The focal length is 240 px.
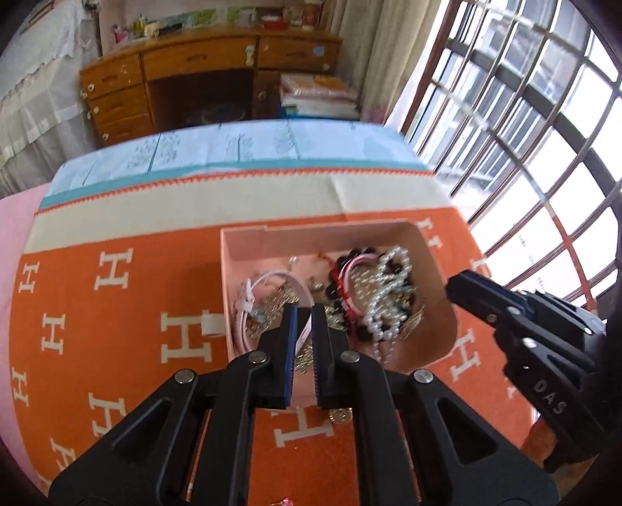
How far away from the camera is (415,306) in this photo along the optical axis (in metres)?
0.21

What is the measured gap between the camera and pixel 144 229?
21.2 centimetres

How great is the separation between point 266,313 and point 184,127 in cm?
125.0

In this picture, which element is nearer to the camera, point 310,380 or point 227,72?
point 310,380

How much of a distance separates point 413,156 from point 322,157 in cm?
17.0

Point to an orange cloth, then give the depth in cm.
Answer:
[117,311], 16.2 cm

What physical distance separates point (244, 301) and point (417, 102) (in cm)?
95.5

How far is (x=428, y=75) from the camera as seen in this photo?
0.63m

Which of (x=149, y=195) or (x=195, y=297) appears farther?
(x=149, y=195)

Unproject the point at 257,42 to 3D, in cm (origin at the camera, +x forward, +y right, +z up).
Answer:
(67.7, -18.5, 79.4)

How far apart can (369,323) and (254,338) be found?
0.290ft

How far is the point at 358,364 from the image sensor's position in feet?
0.23

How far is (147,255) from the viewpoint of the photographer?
0.20 meters

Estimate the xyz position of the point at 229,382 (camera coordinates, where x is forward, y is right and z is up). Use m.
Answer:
(0.064, -0.024, -0.044)

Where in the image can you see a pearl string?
[385, 304]

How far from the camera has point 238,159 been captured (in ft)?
0.94

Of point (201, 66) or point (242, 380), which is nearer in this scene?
point (242, 380)

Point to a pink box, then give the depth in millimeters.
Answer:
[241,249], 191 millimeters

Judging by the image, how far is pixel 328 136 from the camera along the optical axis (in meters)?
0.34

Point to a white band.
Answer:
[272,278]

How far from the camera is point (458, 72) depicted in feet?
1.66
